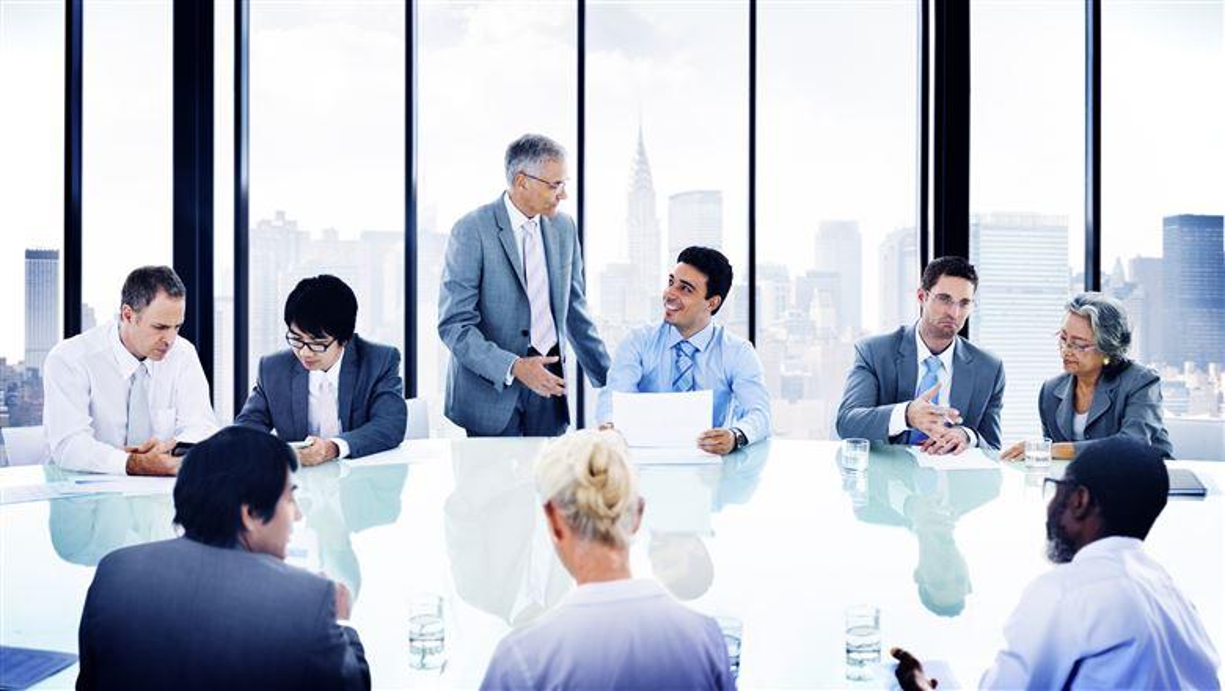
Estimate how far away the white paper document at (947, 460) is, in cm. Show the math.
Edge pixels: (914, 458), (996, 460)
Real size ~ 26.3 cm
Size in the image = sqrt((996 - 914)**2 + (460 - 458)**2) = 82 px
Focal length ~ 930 px
Distance = focal length * real size / size in the image = 930 * 26.3 / 82 = 298.3 cm
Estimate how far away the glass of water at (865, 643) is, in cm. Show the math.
Edge pixels: (864, 604), (864, 681)
Real size ~ 12.4 cm
Size in the image = 681 - 604 = 77 px
Distance = focal length * real size / size in the image = 930 * 12.4 / 77 = 149.8 cm
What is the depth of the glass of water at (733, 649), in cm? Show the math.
Edge pixels: (720, 615), (739, 678)
Real size ~ 10.5 cm
Size in the image = sqrt((739 - 720)**2 + (678 - 615)**2) = 66 px
Distance = focal length * real size / size in the image = 930 * 10.5 / 66 = 148.0 cm
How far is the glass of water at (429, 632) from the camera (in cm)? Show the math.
Edge pixels: (426, 593), (427, 671)
Real size ~ 12.8 cm
Size in the image = sqrt((427 - 426)**2 + (671 - 593)**2) = 78 px
Distance = focal length * real size / size in the image = 930 * 12.8 / 78 = 152.6 cm
